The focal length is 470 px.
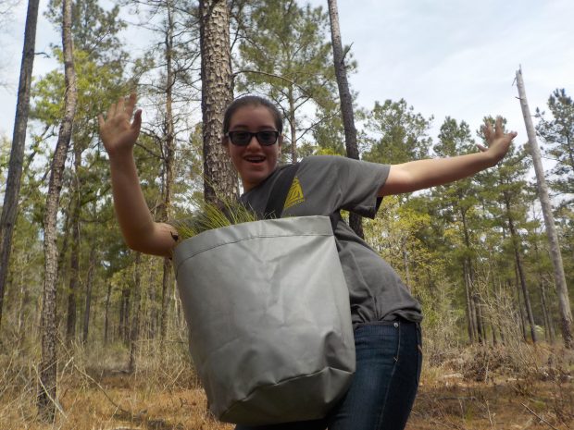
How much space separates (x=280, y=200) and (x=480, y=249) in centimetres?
2259

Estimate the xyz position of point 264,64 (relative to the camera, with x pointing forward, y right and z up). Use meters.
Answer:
(9.36, -0.45, 3.02)

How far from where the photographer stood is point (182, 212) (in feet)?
4.66

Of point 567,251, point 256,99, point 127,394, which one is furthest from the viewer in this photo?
point 567,251

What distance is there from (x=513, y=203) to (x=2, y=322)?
24230mm

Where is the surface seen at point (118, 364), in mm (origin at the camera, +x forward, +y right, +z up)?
(17078, -6131, -5472)

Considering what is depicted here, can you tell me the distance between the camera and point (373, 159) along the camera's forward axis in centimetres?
2042

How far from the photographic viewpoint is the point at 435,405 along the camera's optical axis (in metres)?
5.67

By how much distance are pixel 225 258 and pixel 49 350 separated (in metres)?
6.93

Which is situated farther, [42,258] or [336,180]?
[42,258]

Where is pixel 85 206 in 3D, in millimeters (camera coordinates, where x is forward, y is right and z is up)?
(14062, -6050, 250)

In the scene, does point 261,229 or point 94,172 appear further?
point 94,172

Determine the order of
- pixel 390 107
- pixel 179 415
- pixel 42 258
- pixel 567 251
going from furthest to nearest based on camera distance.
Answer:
pixel 567 251
pixel 390 107
pixel 42 258
pixel 179 415

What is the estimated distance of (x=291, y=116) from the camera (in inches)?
592

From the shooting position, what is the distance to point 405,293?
3.79 ft

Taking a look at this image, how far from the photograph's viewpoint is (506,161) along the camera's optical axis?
25.5 metres

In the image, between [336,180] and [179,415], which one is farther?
[179,415]

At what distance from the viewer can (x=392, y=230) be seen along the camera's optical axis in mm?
18641

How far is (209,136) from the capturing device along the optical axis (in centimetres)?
466

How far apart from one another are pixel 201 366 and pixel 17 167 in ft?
27.6

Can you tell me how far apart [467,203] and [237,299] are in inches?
967

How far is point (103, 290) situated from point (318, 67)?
21.7 metres

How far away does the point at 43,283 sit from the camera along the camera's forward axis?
23.2 ft
